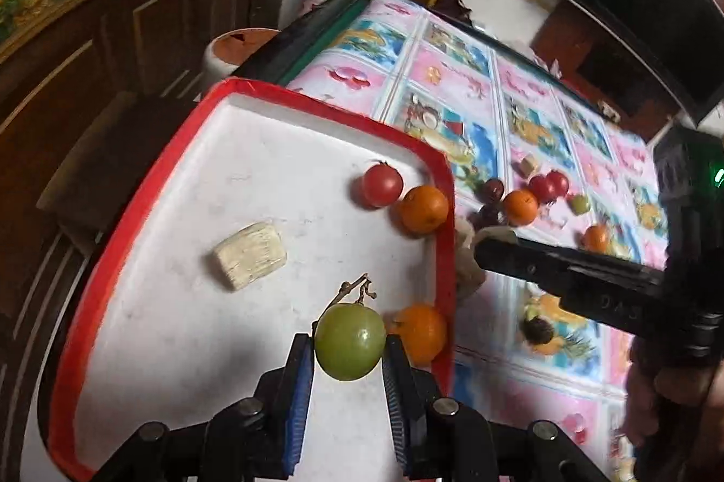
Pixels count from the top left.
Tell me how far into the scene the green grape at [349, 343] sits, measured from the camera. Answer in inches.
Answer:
4 in
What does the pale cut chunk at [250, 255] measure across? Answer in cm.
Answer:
4 cm
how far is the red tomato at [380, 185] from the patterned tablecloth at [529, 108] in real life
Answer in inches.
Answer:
15 in
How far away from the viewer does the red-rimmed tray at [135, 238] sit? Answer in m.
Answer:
0.17 m
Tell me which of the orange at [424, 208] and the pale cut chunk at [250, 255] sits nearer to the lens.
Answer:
The pale cut chunk
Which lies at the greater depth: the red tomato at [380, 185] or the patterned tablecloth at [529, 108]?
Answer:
The patterned tablecloth
